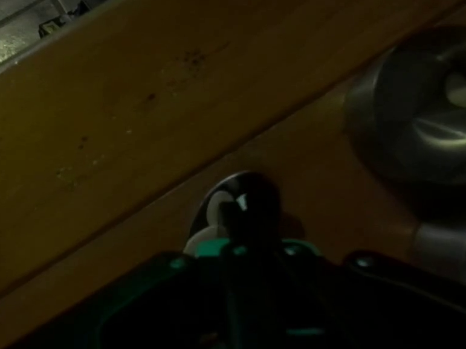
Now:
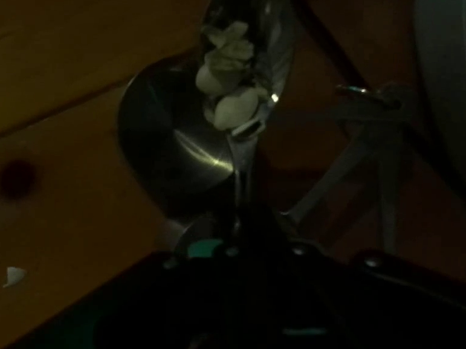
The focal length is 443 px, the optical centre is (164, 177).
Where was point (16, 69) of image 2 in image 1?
[239, 78]
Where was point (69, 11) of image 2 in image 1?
[283, 11]
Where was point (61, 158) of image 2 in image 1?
[294, 165]
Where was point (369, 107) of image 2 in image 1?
out of view
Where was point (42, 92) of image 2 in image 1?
[267, 98]
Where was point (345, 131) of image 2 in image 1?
out of view
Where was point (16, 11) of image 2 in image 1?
[231, 21]
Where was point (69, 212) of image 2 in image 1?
[310, 224]
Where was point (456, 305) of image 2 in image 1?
on the gripper
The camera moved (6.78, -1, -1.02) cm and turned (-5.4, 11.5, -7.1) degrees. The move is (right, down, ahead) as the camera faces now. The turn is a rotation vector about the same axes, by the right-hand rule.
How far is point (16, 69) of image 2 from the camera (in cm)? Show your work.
In image 1: (239, 78)
Lens distortion: small
With the camera's turn undone = (239, 78) rotated by (5.4, -11.5, 7.1) degrees = (165, 40)
Disparity in x = 165 − 16 = 149 px
Pixels from centre = 165 − 164 = 1 px
Depth = (focal length × move right − pixels from centre × move ahead) ÷ disparity = (443 × 6.78 − 1 × (-1.02)) ÷ 149 = (3003.54 − (-1.02)) ÷ 149 = 3004.56 ÷ 149 = 20.2 cm
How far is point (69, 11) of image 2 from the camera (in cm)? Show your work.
In image 1: (283, 11)
Lens distortion: small
With the camera's turn undone = (283, 11) rotated by (5.4, -11.5, 7.1) degrees = (216, -20)
Disparity in x = 216 − 69 = 147 px
Pixels from centre = 216 − 164 = 52 px
Depth = (focal length × move right − pixels from centre × move ahead) ÷ disparity = (443 × 6.78 − 52 × (-1.02)) ÷ 147 = (3003.54 − (-53.04)) ÷ 147 = 3056.58 ÷ 147 = 20.8 cm
